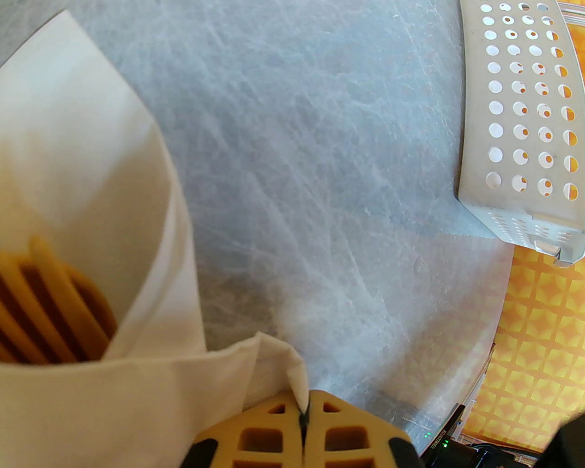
**What distance is the rolled thin white paper napkin located at x=89, y=182 from the camera at, in metres?**
0.044

**Please report the distance between the lens and the tan wooden fork located at x=39, y=293. In metres, please.**
0.039

**Checking: how far is the surface at x=474, y=154 from my camera right now, in metres?**
0.146

